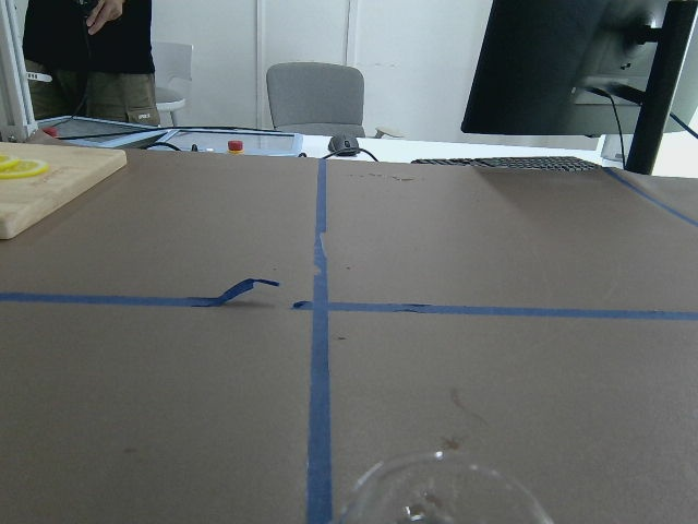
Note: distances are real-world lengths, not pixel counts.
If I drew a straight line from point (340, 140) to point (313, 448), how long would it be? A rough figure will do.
1021 millimeters
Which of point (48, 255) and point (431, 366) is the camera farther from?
point (48, 255)
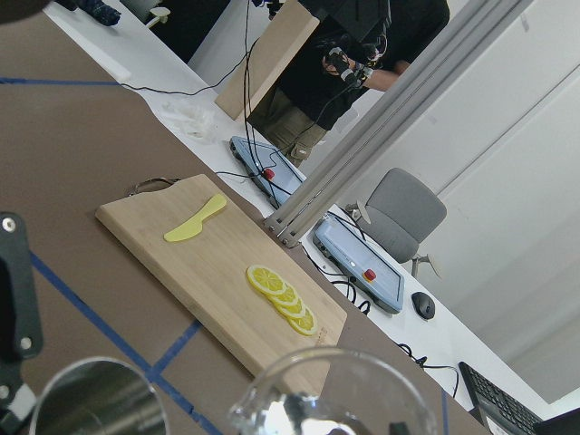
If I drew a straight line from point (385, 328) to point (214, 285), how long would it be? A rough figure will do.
625 millimeters
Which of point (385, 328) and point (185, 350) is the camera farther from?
point (385, 328)
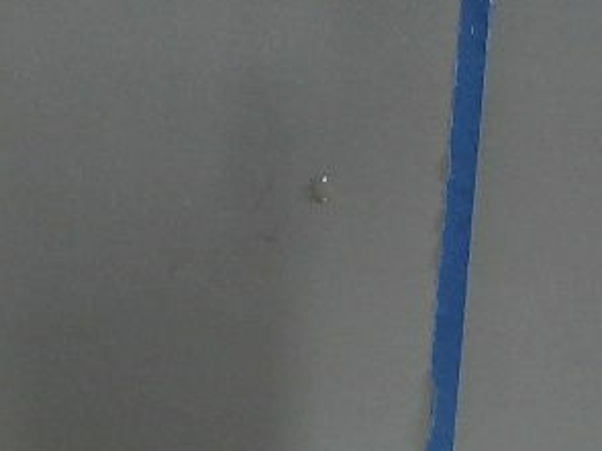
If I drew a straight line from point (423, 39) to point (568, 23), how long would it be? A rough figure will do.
49 millimeters
